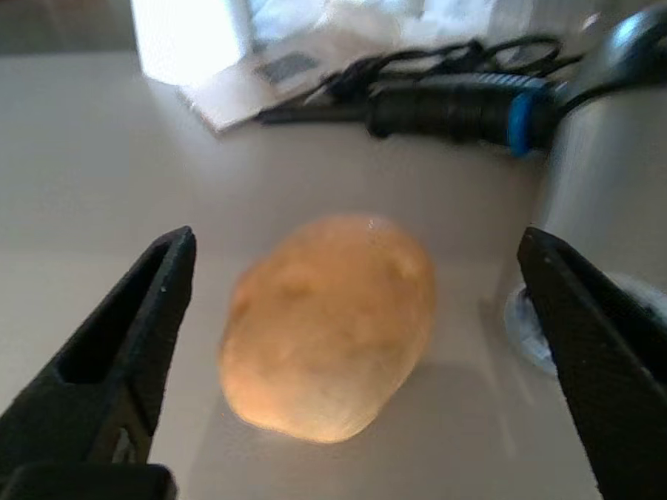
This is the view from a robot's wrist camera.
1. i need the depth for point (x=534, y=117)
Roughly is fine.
23 cm.
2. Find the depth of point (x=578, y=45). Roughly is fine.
31 cm.
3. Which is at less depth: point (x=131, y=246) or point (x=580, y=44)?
Point (x=131, y=246).
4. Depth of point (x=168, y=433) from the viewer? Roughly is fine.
15 cm.
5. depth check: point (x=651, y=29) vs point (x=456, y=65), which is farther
Point (x=456, y=65).
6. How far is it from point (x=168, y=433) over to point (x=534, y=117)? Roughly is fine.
21 cm.
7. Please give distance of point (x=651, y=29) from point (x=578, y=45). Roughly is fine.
12 cm.
